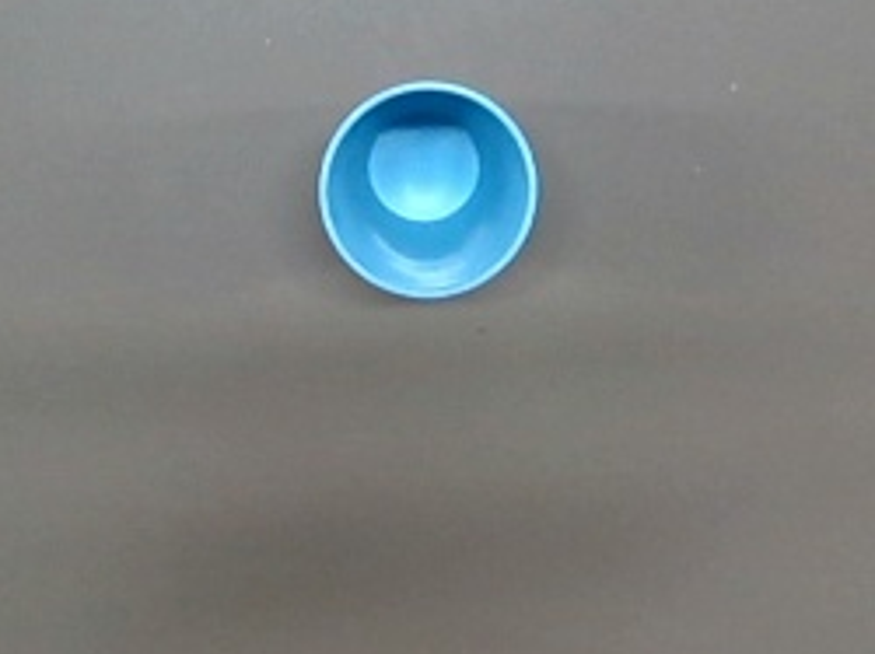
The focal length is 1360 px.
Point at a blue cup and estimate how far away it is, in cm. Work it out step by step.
Position in the image: (432, 169)
Endpoints: (320, 190), (537, 190)
Apparent size = 537 − 320 = 217 px
Physical size ≈ 9.0 cm
Distance = focal length × physical size ÷ apparent size = 1360 × 9.0 ÷ 217 = 56.4 cm
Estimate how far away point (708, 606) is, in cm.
61.4
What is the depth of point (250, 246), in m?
0.572
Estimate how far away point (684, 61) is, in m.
0.570
